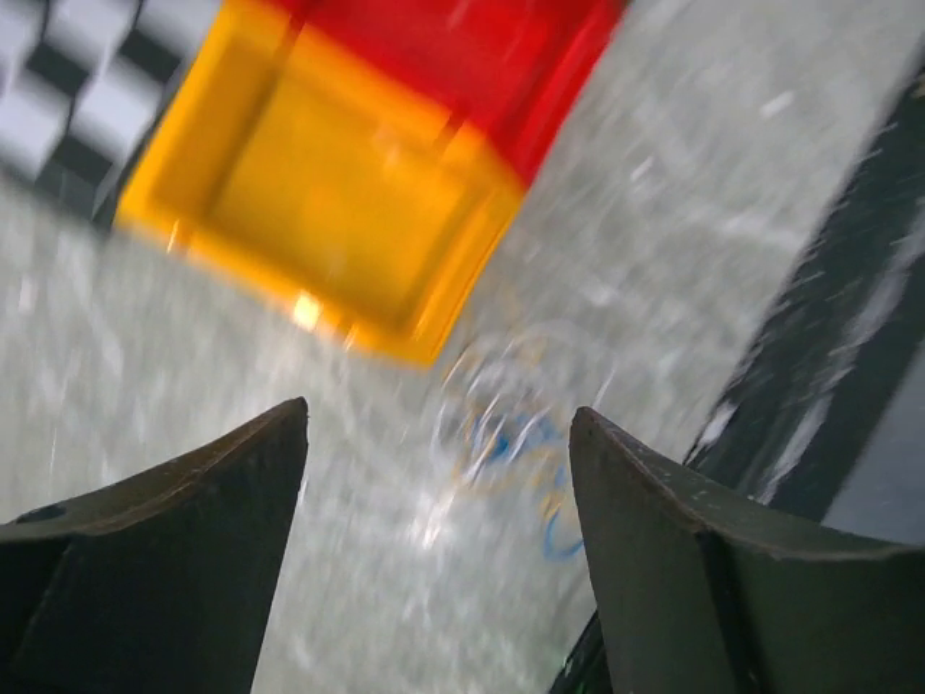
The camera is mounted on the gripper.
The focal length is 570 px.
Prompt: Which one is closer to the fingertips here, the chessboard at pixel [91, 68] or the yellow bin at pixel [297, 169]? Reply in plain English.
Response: The closer one is the yellow bin.

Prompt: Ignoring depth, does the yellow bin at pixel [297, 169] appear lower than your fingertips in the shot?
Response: No.

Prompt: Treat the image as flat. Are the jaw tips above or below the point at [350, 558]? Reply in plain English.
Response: In the image, the jaw tips are above the point at [350, 558].

